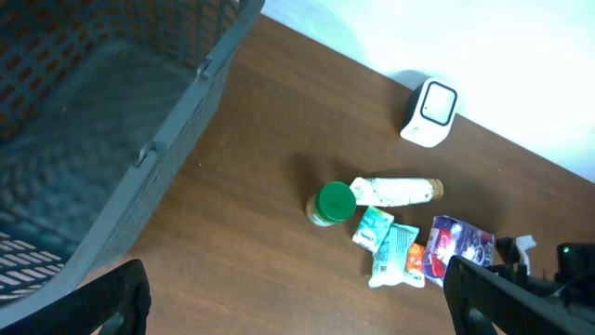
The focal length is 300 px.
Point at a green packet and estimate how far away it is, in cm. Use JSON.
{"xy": [389, 265], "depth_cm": 55.4}
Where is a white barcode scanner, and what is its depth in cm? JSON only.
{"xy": [432, 99], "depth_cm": 64.3}
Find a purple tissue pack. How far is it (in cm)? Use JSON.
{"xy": [457, 238], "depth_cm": 57.8}
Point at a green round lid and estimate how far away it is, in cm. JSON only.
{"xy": [336, 199], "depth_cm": 50.4}
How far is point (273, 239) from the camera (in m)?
0.54
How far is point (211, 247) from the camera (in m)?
0.51
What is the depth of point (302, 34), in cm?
70.5
